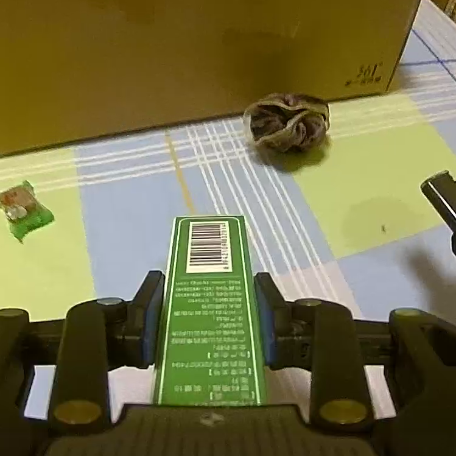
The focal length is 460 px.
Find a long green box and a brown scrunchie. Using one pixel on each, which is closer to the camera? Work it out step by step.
Long green box: pixel (208, 363), depth ≈ 10.8 cm
Brown scrunchie: pixel (282, 121), depth ≈ 30.9 cm
Comparison: 10.8 < 30.9
Answer: long green box
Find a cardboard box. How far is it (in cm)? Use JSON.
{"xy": [117, 8], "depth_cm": 25.0}
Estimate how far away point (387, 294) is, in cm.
26.0
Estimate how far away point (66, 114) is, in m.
0.30
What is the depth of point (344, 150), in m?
0.34
